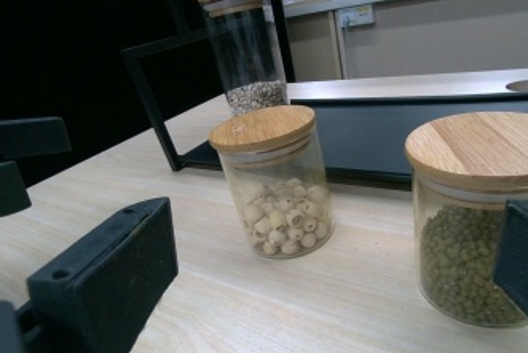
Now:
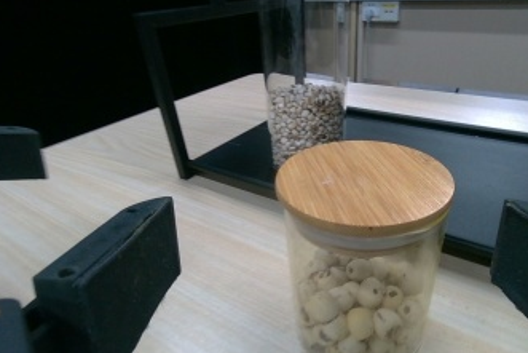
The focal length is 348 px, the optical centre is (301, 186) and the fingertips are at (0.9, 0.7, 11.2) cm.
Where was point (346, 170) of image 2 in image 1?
[253, 122]
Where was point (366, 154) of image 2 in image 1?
[269, 113]
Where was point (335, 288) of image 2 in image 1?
[264, 203]
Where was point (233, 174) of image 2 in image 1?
[213, 162]
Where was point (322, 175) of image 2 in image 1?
[237, 126]
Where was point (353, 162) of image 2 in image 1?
[259, 117]
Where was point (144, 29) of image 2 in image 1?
[129, 61]
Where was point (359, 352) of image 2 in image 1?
[280, 238]
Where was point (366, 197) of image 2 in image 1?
[257, 131]
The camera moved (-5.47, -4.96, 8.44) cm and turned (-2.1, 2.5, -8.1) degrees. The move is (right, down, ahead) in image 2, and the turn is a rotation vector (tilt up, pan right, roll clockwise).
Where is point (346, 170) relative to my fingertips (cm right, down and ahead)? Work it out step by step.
In image 1: (253, 122)
Lens distortion: small
With the camera's turn undone = (253, 122) rotated by (2.1, -2.5, 8.1) degrees = (248, 101)
Shift in x = 248 - 346 = -98 px
Pixels from centre = 248 - 301 = -53 px
Depth = (focal length * move right - pixels from centre * move ahead) / shift = (348 * (-5.47) - (-53) * 8.44) / (-98) = (-1903.56 - (-447.32)) / (-98) = -1456.24 / (-98) = 14.9 cm
Right of the camera = (x - centre x) * depth / focal length = (346 - 301) * 14.9 / 348 = 1.9 cm
Down from the camera = (y - centre y) * depth / focal length = (170 - 186) * 14.9 / 348 = -0.7 cm
From the fingertips = (right, down, depth) - fingertips = (1.9, -0.7, 14.9) - (0.9, 0.7, 11.2) = (1.0, -1.4, 3.7) cm
If I closed now, would that point be between the fingertips? no
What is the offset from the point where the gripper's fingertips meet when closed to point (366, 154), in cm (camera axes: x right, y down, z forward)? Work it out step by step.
In image 1: (269, 113)
Lens distortion: small
With the camera's turn undone = (269, 113) rotated by (2.1, -2.5, 8.1) degrees = (265, 94)
Shift in x = 265 - 366 = -101 px
Pixels from centre = 265 - 301 = -36 px
Depth = (focal length * move right - pixels from centre * move ahead) / shift = (348 * (-5.47) - (-36) * 8.44) / (-101) = (-1903.56 - (-303.84)) / (-101) = -1599.72 / (-101) = 15.8 cm
Right of the camera = (x - centre x) * depth / focal length = (366 - 301) * 15.8 / 348 = 3.0 cm
Down from the camera = (y - centre y) * depth / focal length = (154 - 186) * 15.8 / 348 = -1.5 cm
From the fingertips = (right, down, depth) - fingertips = (3.0, -1.5, 15.8) - (0.9, 0.7, 11.2) = (2.1, -2.2, 4.6) cm
If I closed now, would that point be between the fingertips? no
